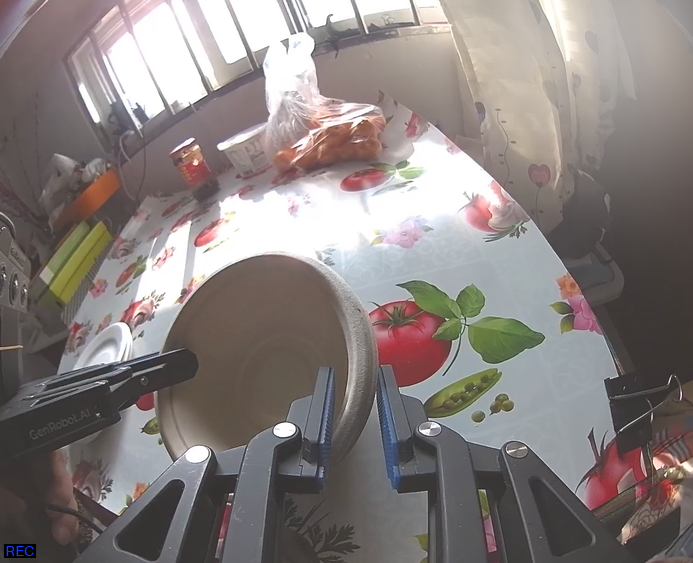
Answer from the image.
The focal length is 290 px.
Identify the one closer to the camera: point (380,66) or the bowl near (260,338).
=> Closer: the bowl near (260,338)
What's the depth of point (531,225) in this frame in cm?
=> Roughly 20.4cm.
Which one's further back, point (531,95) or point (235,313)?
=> Point (531,95) is further away.
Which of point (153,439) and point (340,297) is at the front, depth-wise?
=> Point (340,297), it seems.
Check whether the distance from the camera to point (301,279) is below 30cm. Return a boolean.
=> true
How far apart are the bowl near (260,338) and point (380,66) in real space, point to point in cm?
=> The distance is about 68.4cm.
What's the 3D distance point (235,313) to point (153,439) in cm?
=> The distance is about 15.6cm.
